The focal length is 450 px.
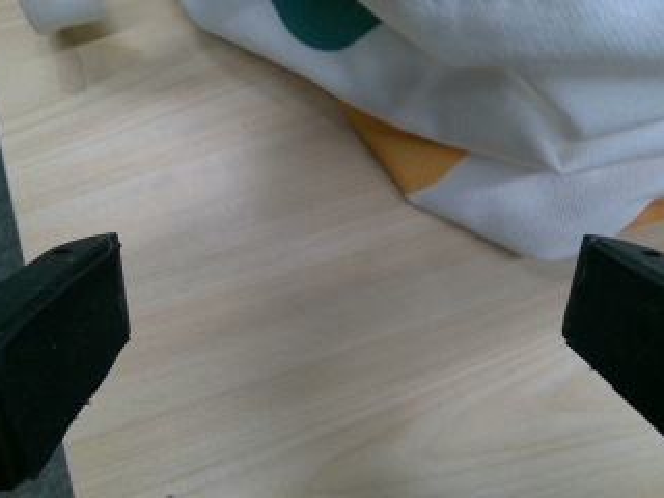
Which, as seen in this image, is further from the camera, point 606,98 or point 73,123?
point 73,123

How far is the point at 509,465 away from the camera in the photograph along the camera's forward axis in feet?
0.470

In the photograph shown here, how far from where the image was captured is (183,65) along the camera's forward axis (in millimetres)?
166

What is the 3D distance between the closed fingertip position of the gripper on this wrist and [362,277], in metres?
0.042

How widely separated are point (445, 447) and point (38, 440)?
4.63 inches

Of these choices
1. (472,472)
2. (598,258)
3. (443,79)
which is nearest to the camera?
(598,258)

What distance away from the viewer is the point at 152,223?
0.155 m

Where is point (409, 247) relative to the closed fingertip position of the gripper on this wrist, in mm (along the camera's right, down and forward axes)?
(21, -2, 43)

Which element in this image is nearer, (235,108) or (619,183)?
(619,183)

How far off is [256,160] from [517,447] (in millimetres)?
128

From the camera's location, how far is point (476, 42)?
0.314 feet

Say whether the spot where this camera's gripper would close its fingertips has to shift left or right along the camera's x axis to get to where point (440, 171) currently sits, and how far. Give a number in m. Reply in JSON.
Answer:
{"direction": "right", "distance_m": 0.029}

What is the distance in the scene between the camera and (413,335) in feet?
0.491

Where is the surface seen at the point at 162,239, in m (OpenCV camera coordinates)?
(-0.059, -0.003, 0.154)

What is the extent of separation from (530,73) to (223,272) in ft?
0.350

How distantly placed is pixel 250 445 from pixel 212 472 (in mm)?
14

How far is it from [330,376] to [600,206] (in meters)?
0.095

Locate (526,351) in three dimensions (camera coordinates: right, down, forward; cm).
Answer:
(6.3, 3.4, 14.9)

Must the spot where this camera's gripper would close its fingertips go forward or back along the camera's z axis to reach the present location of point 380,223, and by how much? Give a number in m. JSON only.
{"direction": "forward", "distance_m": 0.044}

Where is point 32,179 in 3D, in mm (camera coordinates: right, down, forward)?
(-108, -25, 157)

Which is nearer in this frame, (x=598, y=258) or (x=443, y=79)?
(x=598, y=258)

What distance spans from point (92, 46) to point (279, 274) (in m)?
0.114

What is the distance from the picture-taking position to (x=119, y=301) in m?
0.089

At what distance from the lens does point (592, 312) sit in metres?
0.088

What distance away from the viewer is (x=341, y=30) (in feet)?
0.432

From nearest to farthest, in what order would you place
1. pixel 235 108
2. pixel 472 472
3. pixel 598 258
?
pixel 598 258
pixel 472 472
pixel 235 108

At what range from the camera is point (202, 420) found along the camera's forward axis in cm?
14.4
